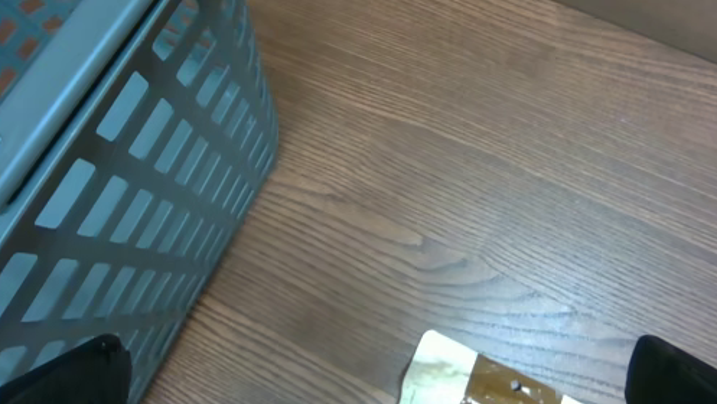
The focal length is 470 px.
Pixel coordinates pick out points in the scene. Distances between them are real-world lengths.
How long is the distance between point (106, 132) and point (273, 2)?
31.0 cm

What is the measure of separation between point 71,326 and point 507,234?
1.004 ft

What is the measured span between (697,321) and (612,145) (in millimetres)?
155

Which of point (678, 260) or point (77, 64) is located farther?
point (678, 260)

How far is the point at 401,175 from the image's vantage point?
0.402 metres

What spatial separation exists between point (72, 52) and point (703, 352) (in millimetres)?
442

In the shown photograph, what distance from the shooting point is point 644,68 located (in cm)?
41.0

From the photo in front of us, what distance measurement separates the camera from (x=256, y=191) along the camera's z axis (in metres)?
0.388

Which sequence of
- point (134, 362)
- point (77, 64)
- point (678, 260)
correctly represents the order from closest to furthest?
point (134, 362) < point (77, 64) < point (678, 260)

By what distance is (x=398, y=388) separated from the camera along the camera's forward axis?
36.1 cm

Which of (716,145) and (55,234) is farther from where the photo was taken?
(716,145)

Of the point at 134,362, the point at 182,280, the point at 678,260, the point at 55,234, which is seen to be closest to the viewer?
the point at 134,362

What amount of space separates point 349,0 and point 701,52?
12.73 inches

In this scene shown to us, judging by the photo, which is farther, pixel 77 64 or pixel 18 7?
pixel 18 7

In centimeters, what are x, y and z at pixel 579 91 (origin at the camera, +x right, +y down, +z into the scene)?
(19.7, -9.8, 40.9)

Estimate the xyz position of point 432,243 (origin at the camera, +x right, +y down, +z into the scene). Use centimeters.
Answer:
(6.1, 3.4, 38.6)

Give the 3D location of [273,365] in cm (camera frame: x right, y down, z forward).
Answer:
(-6.7, 12.9, 37.2)

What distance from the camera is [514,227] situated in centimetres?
38.5

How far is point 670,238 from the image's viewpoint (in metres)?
0.374

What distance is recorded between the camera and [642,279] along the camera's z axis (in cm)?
36.8

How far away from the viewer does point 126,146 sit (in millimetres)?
190

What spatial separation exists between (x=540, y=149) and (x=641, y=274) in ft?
0.426

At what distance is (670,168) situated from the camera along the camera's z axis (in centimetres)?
38.8
